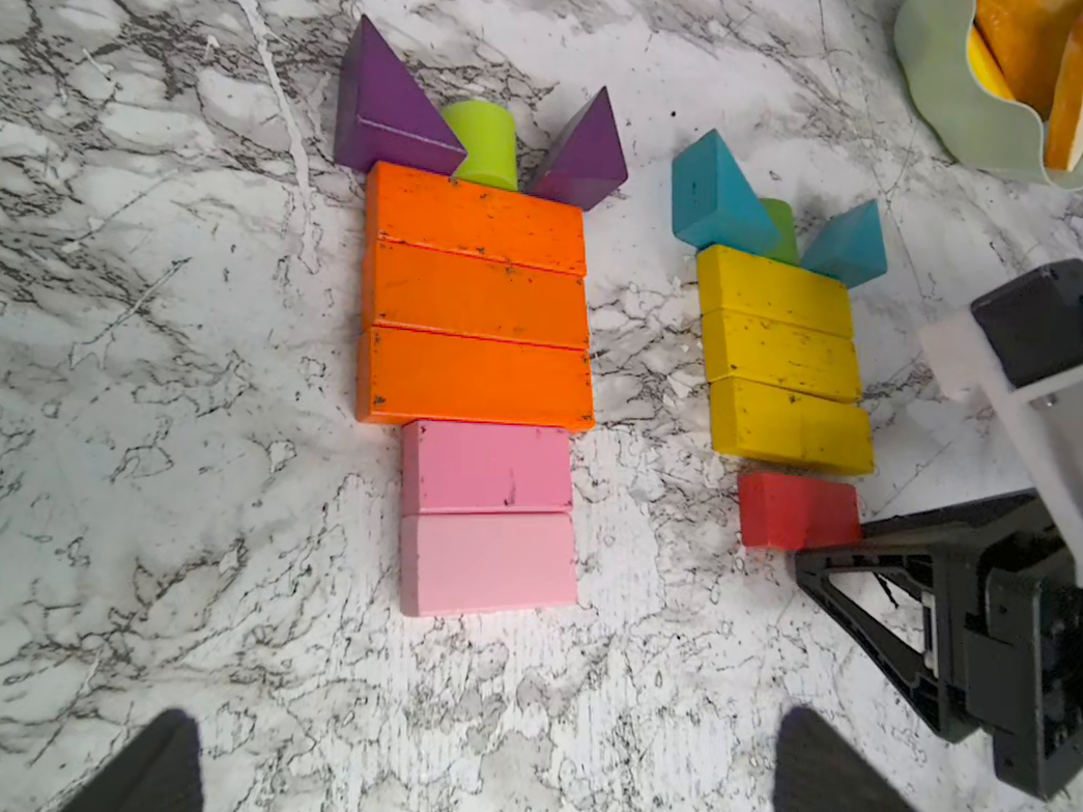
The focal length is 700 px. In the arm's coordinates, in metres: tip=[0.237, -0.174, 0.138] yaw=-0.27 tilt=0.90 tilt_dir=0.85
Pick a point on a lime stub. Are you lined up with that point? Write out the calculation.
Lime stub: at (482, 144)
Where the gripper would land if it went straight down: (261, 660)
Offset right in the image ~ 0.063 m
Offset up in the image ~ 0.170 m
Image right, in the arm's axes = (cos(yaw), sin(yaw)) = (cos(-0.27), sin(-0.27)) = (0.964, -0.267)
Image up, in the arm's axes = (-sin(yaw), cos(yaw)) = (0.267, 0.964)
Move = offset right * image right + offset up * image up = 0.063 * (0.964, -0.267) + 0.170 * (0.267, 0.964) = (0.106, 0.147) m
Goal = tip + move = (0.237, -0.174) + (0.106, 0.147) = (0.343, -0.027) m
Distance to move = sqrt(0.106**2 + 0.147**2) = 0.181 m
Lined up (within 0.02 m)? 0.181 >= 0.02, so no
